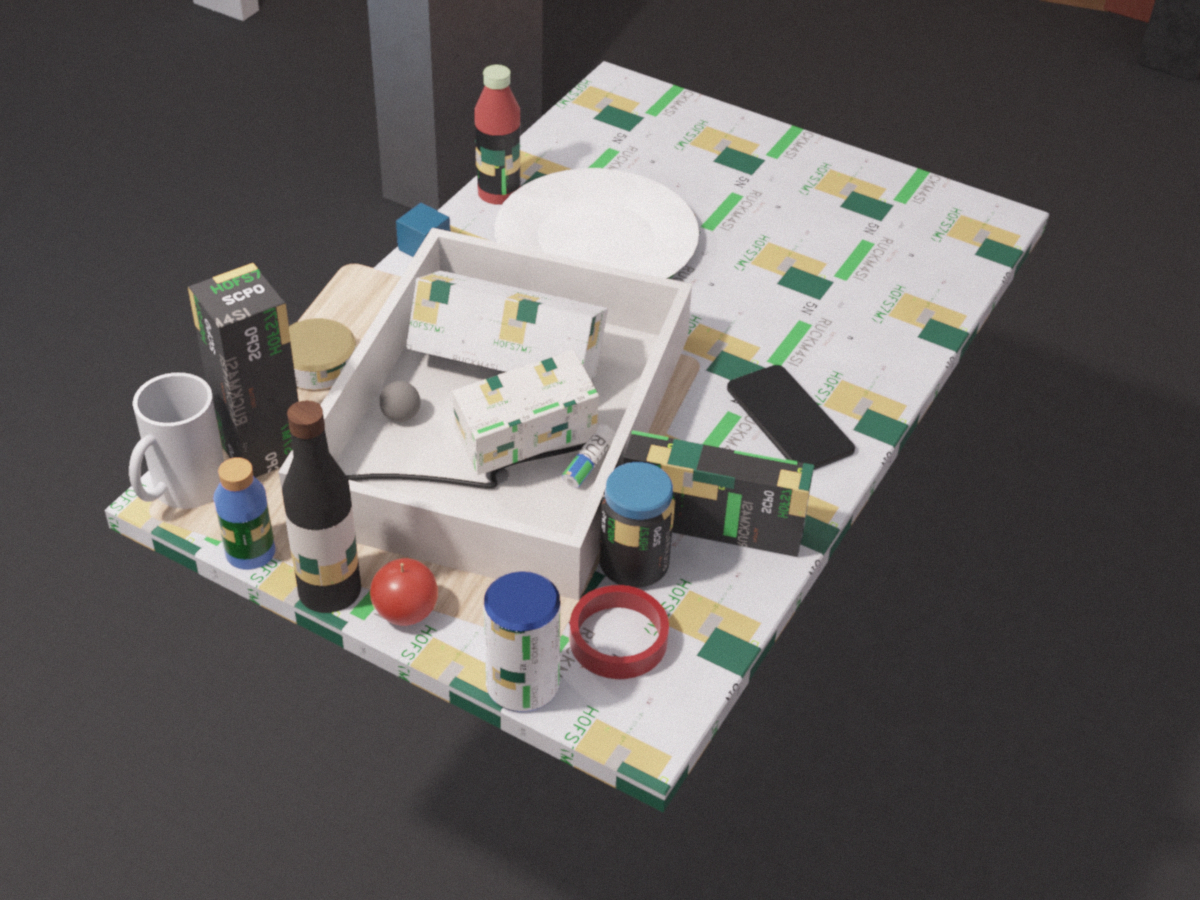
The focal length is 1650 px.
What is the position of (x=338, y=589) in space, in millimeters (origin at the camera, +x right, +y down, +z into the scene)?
(-241, 129, 1520)

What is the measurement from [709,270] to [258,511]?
646mm

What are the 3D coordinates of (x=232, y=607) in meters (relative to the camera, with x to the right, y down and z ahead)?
(-0.566, 0.242, 2.536)

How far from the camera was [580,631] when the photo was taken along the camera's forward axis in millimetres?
1532

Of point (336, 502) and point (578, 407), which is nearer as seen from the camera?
point (336, 502)

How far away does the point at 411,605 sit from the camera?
149.5 cm

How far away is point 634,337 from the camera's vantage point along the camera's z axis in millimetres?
1823

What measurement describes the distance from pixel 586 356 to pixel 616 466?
0.539 ft

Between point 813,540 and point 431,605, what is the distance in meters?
0.385

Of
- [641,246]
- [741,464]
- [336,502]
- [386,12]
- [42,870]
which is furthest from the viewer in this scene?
[386,12]

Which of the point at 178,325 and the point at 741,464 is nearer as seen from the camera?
the point at 741,464

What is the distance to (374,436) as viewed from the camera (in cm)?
170.2

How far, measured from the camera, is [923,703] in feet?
8.018

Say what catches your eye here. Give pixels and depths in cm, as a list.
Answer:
- battery (588, 456): 165.4 cm

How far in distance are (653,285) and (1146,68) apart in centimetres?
235.5

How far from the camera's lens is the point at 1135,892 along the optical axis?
2231 mm

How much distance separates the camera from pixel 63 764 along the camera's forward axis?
232.7cm

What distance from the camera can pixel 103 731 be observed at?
236.8cm
